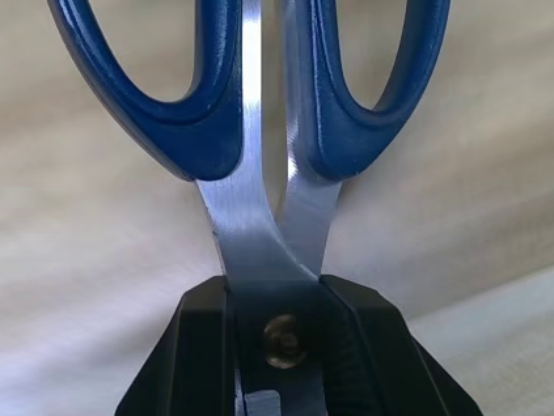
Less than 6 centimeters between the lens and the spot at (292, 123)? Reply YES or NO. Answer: NO
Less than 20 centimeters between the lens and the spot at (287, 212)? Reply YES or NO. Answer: YES
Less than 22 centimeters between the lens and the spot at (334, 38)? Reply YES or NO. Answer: YES
